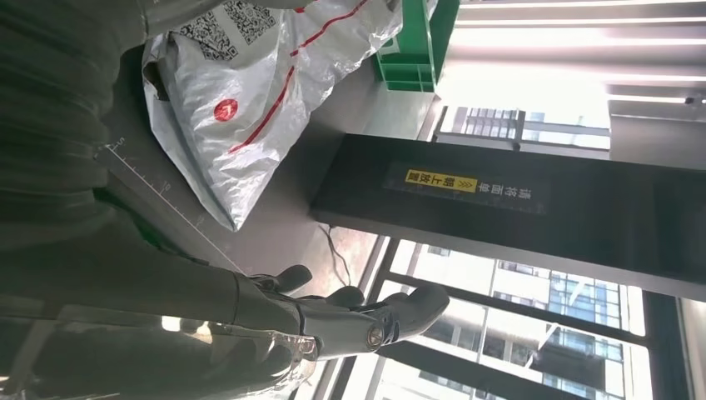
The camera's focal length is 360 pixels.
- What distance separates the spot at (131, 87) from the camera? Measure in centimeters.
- 23.3 cm
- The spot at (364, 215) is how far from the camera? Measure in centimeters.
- 47.8 cm
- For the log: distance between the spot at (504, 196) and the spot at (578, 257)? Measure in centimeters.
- 10.6 cm
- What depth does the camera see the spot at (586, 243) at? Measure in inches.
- 15.4 in
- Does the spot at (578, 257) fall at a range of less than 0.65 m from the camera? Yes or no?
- Yes
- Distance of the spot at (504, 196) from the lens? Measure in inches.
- 17.6 in
